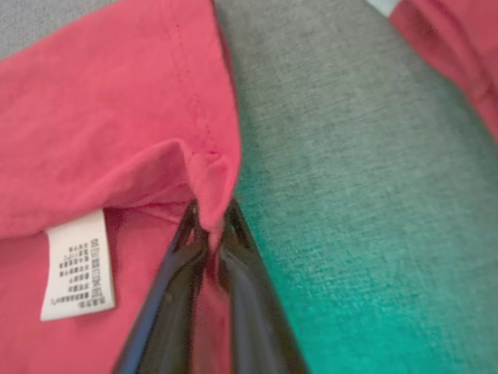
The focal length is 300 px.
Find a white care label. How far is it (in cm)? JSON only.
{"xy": [79, 285], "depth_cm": 10.2}
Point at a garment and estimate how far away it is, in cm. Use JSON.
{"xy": [88, 127], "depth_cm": 11.4}
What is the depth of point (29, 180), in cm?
11.8
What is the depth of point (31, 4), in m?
0.155
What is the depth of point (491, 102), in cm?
7.1
